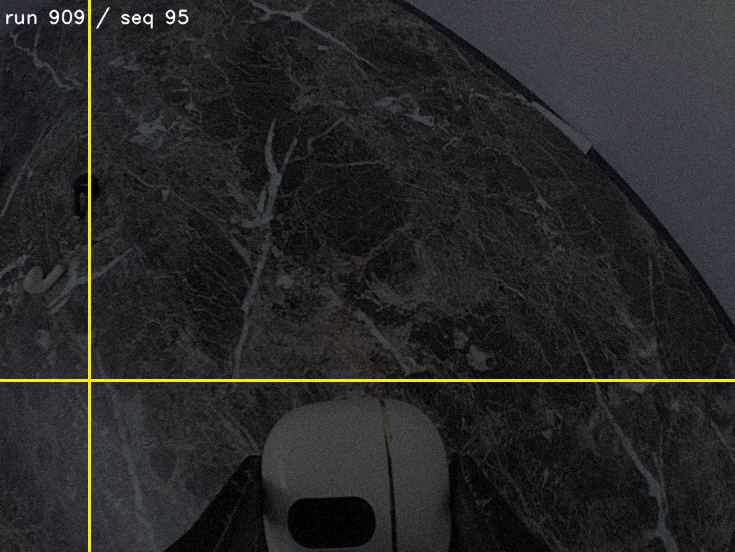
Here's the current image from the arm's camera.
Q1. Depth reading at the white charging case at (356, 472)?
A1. About 7.6 cm

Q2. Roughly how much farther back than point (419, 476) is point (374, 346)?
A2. About 11.8 cm

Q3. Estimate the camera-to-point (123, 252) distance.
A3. About 21.0 cm

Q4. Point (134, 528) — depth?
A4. About 15.6 cm

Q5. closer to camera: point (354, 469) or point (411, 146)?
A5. Point (354, 469)

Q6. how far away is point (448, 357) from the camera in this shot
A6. About 19.4 cm

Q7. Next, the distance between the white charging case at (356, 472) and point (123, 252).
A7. About 20.2 cm

